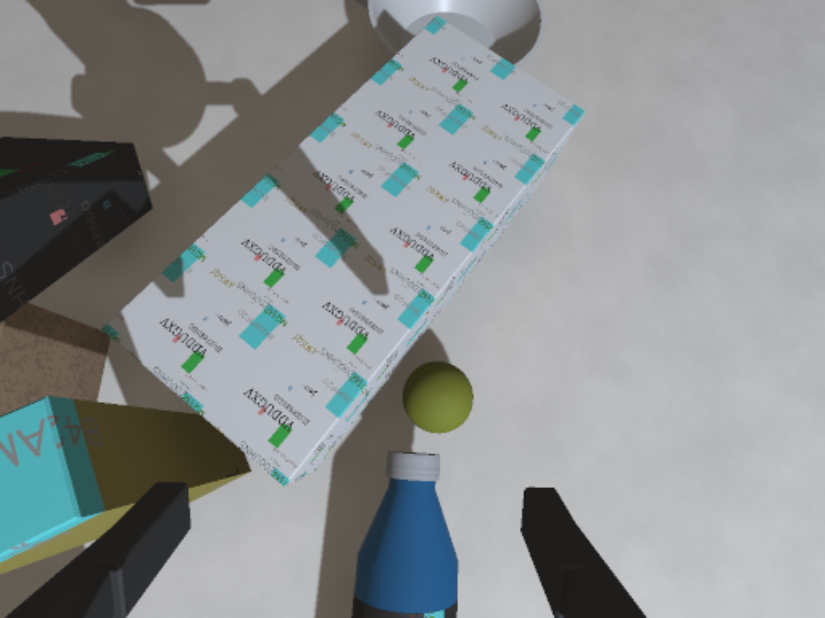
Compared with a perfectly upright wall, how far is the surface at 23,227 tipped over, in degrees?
0
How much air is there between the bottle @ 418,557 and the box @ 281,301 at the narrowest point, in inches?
1.1
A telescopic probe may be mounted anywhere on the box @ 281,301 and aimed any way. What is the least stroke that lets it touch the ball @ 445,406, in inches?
0.4
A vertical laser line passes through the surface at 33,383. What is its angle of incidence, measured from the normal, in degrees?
90
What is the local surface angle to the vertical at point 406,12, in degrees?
38
